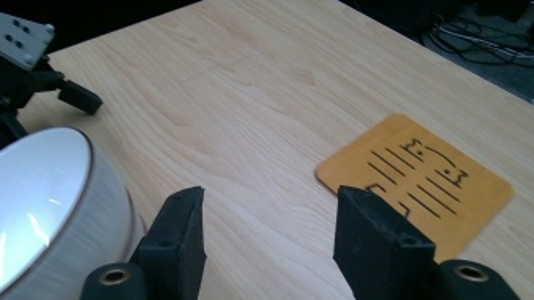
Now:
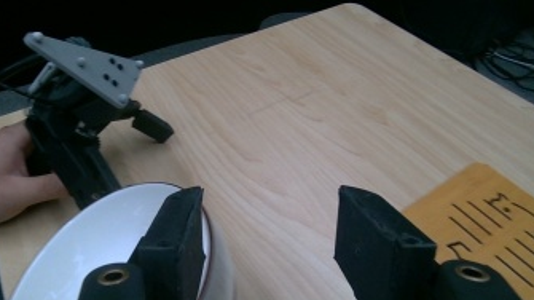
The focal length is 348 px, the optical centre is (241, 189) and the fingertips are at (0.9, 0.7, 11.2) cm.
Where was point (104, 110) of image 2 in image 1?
[16, 76]
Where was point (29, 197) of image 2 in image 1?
out of view
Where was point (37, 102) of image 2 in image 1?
out of view
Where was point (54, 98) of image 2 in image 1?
out of view
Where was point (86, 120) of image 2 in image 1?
out of view
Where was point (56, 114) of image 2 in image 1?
out of view
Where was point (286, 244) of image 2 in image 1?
[213, 199]
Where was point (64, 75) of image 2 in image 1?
out of view
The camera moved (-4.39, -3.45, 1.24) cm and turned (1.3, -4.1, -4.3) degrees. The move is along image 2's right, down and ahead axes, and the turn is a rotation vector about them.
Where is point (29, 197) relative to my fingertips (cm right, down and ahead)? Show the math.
In image 1: out of view, so can't triangulate
Estimated depth ≈ 29.6 cm
Right of the camera ≈ -18.2 cm
Down from the camera ≈ 0.6 cm
Offset = (right, down, depth) - fingertips = (-18.2, 0.6, 29.6) - (0.9, 0.7, 11.2) = (-19.1, -0.1, 18.4) cm
Is that point where the fingertips would close? no
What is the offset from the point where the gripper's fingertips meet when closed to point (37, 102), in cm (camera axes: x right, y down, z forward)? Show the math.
In image 1: out of view, so can't triangulate
Estimated depth ≈ 26.6 cm
Right of the camera ≈ -15.8 cm
Down from the camera ≈ -6.7 cm
Offset = (right, down, depth) - fingertips = (-15.8, -6.7, 26.6) - (0.9, 0.7, 11.2) = (-16.7, -7.4, 15.4) cm
Is that point where the fingertips would close? no
